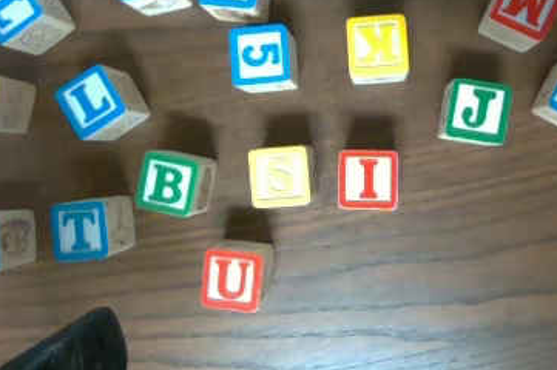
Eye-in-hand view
Before approaching the yellow-edged block at x=377, y=33, the arm must first move 1 centimetre right and 2 centimetres up.
With the gripper as reference, the blue block at x=82, y=244 sits to the left.
The along-axis distance from the fingertips to the yellow-edged block at x=377, y=33 works out to 18 centimetres.
To be level with the blue block at x=82, y=244, the gripper must still advance 15 centimetres.
From the hand's current position, the yellow block at x=281, y=165 is to the left.
